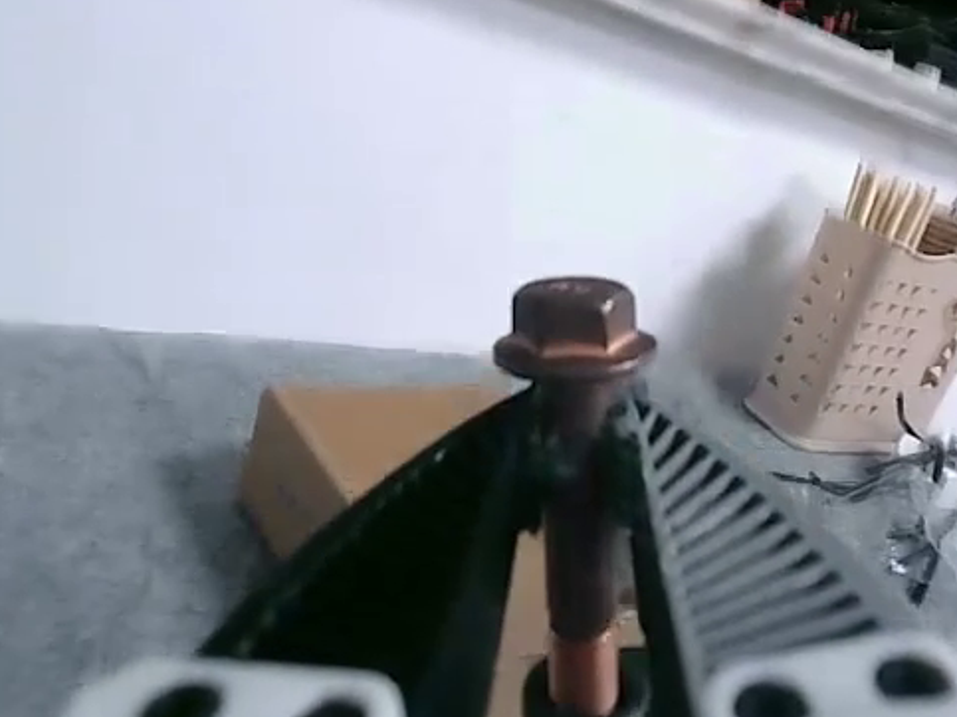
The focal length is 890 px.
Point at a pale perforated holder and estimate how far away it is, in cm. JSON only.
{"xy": [880, 329], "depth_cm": 59.3}
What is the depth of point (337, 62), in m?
0.449
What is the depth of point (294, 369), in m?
0.467
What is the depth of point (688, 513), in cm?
9.7
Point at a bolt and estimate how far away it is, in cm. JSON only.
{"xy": [577, 492], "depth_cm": 11.1}
